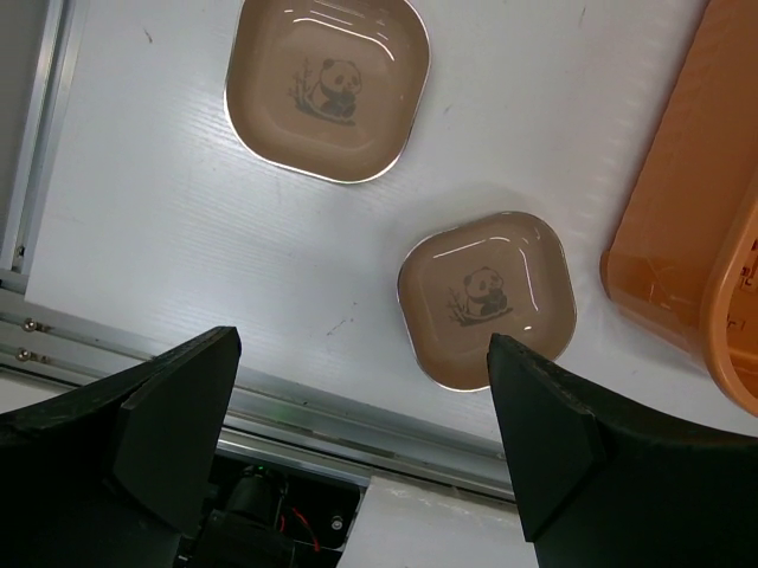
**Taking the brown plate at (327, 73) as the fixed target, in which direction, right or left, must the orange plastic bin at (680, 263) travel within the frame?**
left

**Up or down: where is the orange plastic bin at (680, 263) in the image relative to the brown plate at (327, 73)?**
down

